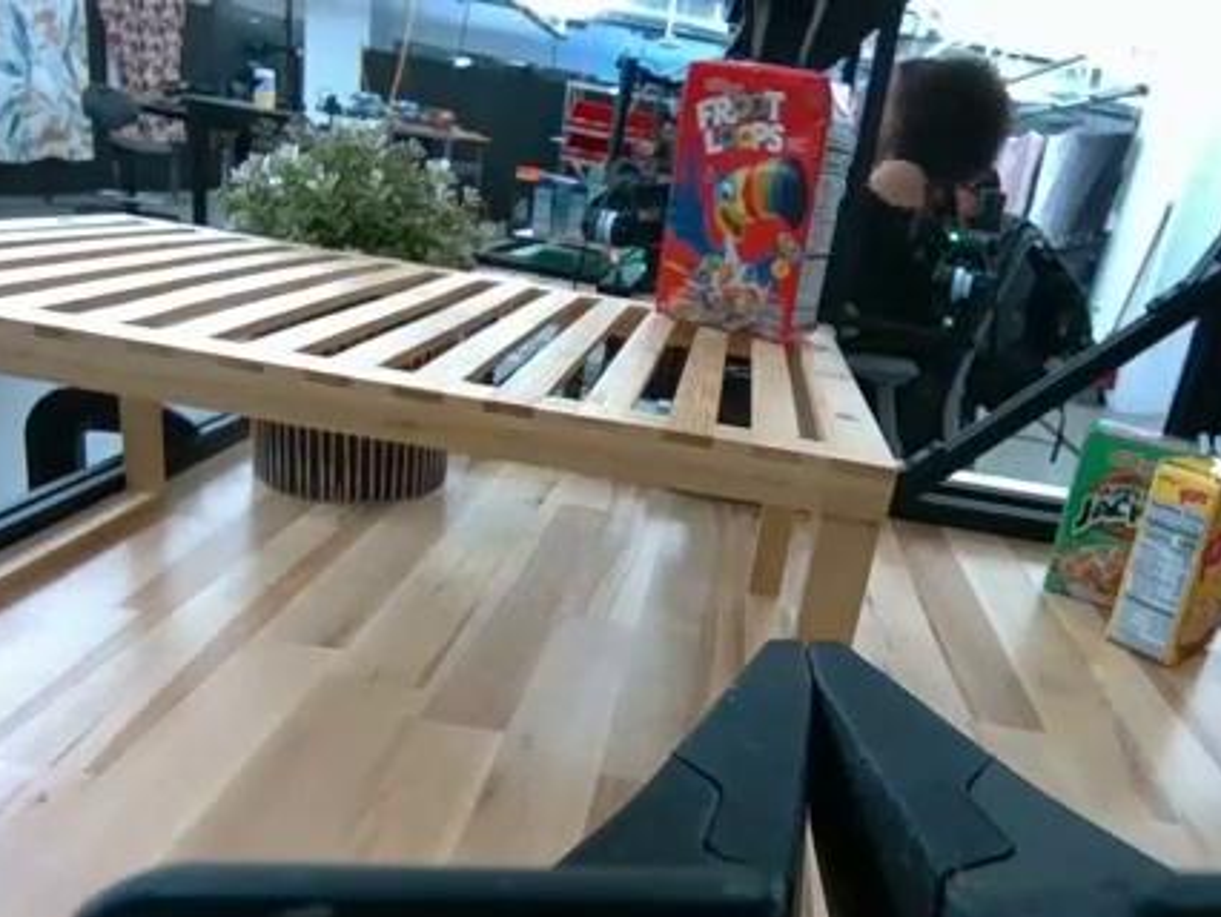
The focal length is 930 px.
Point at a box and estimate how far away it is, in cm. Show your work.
Pixel: (738, 196)
Opposite edges: (736, 328), (776, 67)
Span in the image = sqrt((776 - 736)^2 + (328 - 67)^2) = 264 px
Actual span: about 11.4 cm
Distance from the camera = focal length * actual span / span in the image = 930 * 11.4 / 264 = 40.2 cm
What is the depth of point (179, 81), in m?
3.41
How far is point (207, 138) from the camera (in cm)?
340.3
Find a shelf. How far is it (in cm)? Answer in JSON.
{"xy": [325, 299], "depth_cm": 37.6}
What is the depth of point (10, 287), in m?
0.31
